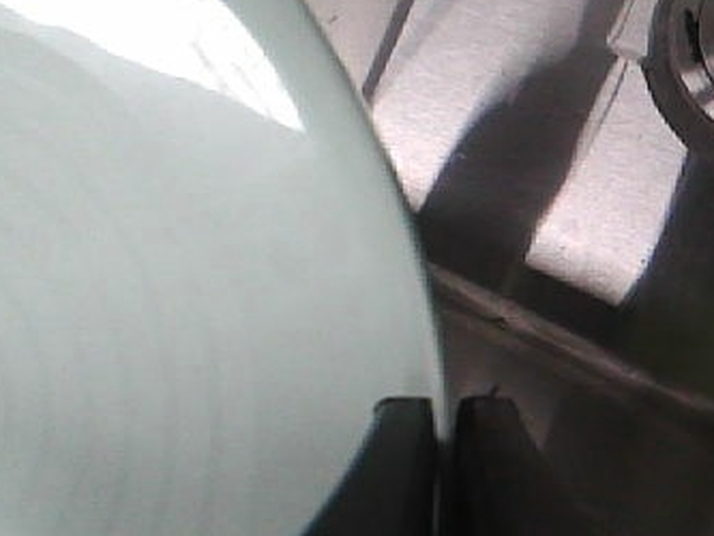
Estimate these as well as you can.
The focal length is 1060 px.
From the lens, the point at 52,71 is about 144 mm away.
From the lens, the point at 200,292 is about 139 mm away.
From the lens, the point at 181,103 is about 138 mm away.
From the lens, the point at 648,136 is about 458 mm away.
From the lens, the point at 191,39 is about 136 mm away.
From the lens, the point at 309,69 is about 124 mm away.
